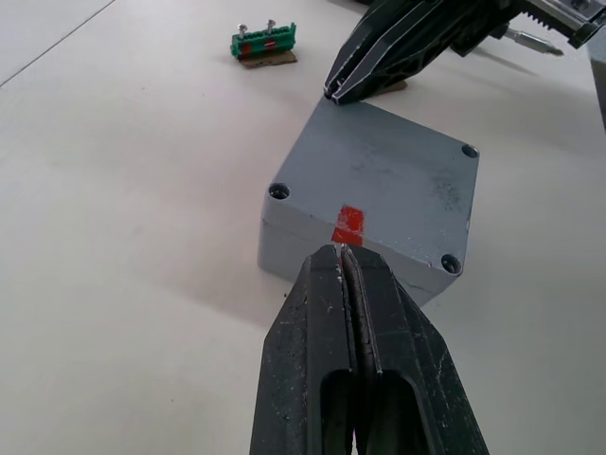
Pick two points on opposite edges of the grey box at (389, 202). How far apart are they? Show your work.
Real size ≈ 8.0 cm
Edge pixels: (272, 181), (469, 217)
Size in pixels = sqrt((469 - 272)^2 + (217 - 181)^2) = 200 px
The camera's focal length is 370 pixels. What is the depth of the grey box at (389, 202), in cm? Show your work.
Distance = focal length * real size / size in pixels = 370 * 8.0 / 200 = 14.8 cm
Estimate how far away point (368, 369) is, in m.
0.059
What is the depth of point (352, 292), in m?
0.074
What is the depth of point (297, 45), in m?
0.288
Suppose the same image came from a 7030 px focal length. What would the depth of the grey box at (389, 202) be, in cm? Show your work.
Distance = focal length * real size / size in pixels = 7030 * 8.0 / 200 = 281.2 cm
